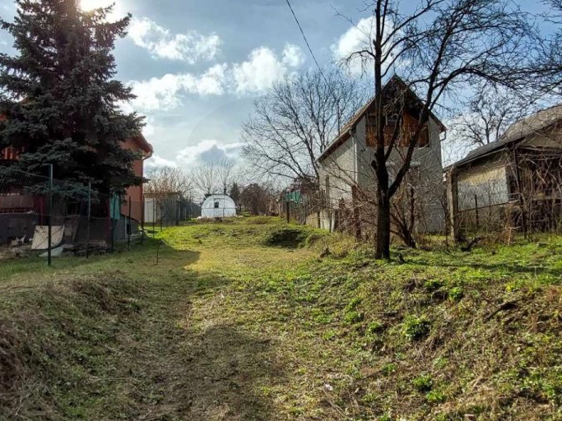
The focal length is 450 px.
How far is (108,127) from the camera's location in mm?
14255

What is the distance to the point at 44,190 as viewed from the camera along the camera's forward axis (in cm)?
1149

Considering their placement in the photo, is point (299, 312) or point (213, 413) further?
point (299, 312)

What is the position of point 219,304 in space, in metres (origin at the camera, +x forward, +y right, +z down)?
(6.64, -0.92, 1.35)

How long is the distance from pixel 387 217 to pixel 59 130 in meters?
10.7

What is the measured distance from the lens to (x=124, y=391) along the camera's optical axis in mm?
3723

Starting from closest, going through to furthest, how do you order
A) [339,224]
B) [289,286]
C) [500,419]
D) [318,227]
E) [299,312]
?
1. [500,419]
2. [299,312]
3. [289,286]
4. [339,224]
5. [318,227]

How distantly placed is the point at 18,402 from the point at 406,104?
9.24 m

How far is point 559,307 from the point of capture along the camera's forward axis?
3.65 meters

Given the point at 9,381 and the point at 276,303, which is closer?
the point at 9,381

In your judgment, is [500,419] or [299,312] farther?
[299,312]

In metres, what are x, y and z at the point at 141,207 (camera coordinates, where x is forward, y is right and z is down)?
(19.52, -6.11, -0.17)

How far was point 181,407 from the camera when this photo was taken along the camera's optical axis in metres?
3.48

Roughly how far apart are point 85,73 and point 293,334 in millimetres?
12294

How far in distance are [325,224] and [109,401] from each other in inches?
718

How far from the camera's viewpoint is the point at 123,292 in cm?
670

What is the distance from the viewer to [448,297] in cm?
468

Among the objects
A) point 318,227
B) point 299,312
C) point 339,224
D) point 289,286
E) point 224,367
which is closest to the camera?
point 224,367

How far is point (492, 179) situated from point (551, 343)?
15404 mm

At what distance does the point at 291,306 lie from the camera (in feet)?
20.2

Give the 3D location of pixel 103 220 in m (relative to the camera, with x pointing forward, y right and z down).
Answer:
(13.54, -5.41, 0.28)

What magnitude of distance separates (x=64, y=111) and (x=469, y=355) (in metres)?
13.5

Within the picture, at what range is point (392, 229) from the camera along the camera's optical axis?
12155mm
